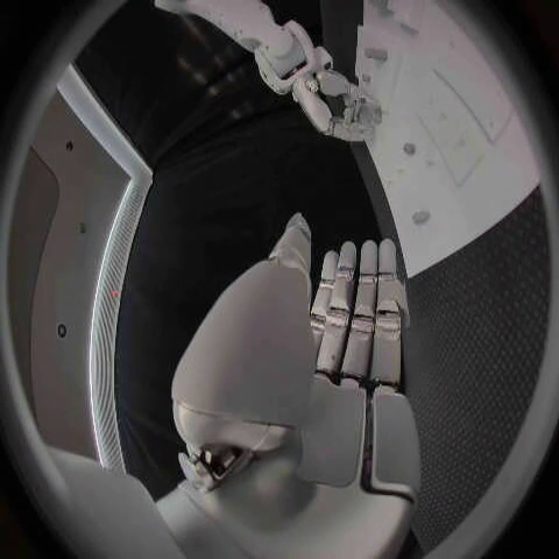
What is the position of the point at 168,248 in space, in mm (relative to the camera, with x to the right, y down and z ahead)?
(-778, -173, 915)

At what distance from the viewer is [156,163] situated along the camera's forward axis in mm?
1236

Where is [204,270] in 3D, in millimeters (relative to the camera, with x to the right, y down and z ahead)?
(-412, -41, 782)

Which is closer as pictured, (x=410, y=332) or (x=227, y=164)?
(x=410, y=332)

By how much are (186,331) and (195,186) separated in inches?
32.20

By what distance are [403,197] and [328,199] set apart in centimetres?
49.7

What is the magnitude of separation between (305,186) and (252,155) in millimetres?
442

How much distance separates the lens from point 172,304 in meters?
0.788

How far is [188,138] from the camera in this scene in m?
1.058

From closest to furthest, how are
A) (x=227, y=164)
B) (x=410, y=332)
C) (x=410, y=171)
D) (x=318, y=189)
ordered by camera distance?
1. (x=410, y=171)
2. (x=410, y=332)
3. (x=318, y=189)
4. (x=227, y=164)

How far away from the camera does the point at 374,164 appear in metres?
0.298

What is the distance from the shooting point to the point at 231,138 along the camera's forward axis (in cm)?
101.2

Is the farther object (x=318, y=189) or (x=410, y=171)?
(x=318, y=189)

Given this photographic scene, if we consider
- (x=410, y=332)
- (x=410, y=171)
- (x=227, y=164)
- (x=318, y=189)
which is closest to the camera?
(x=410, y=171)

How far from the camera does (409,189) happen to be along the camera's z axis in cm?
19.5

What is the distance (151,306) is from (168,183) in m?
0.938

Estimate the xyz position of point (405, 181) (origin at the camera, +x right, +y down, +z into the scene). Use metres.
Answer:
(0.203, -0.131, 0.197)

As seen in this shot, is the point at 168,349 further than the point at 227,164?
No

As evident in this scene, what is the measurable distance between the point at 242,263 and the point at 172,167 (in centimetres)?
130.6

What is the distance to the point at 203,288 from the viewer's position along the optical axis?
759 millimetres

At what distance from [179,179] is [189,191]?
9.89 inches

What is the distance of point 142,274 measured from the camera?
0.922 m

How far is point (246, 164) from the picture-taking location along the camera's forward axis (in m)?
0.884
